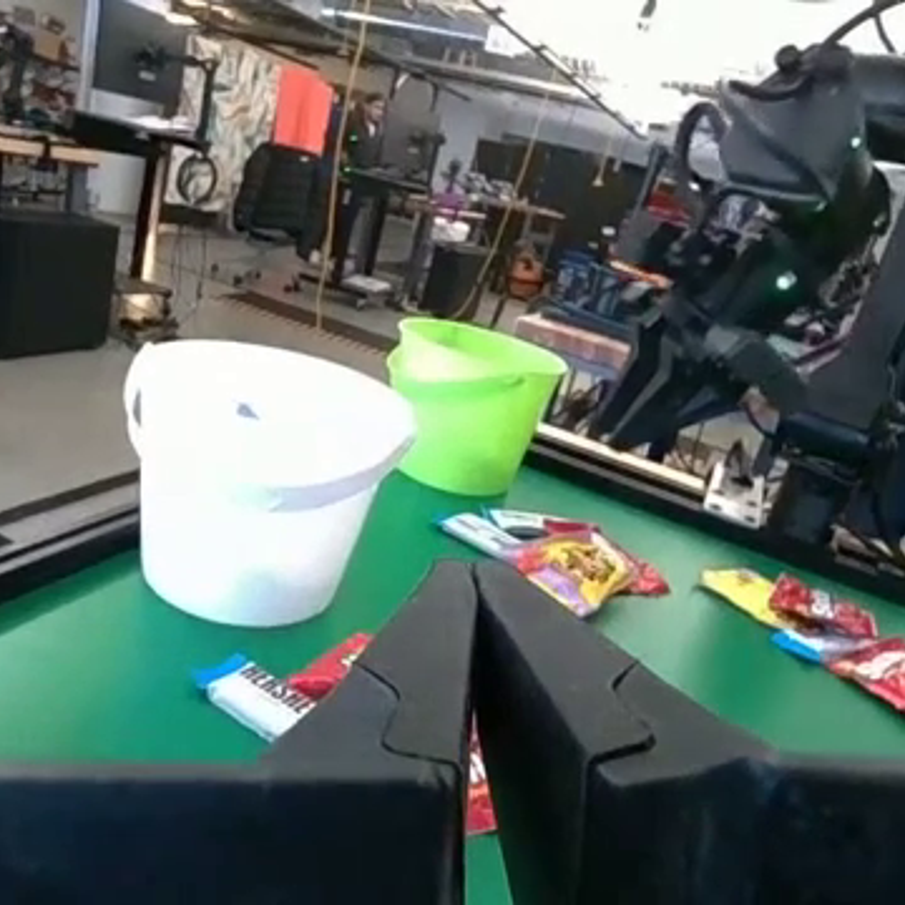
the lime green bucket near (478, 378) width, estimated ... 13cm.
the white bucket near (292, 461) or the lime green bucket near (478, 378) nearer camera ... The white bucket.
